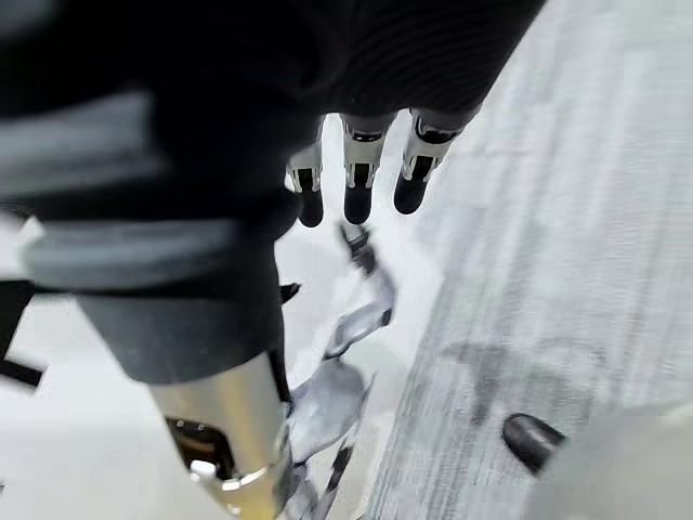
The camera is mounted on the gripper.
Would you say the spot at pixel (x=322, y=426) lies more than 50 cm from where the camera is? no
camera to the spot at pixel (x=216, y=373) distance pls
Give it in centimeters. Its depth is about 6.7 cm.
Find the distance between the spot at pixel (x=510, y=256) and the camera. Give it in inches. It's roughly 23.7 in from the lens.
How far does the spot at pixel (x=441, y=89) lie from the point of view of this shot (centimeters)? I'd estimate 7.6 cm.
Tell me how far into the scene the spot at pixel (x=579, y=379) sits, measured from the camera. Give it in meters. The camera is 0.506 m from the spot at pixel (x=579, y=379).
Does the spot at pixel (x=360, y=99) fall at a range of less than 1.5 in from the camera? no
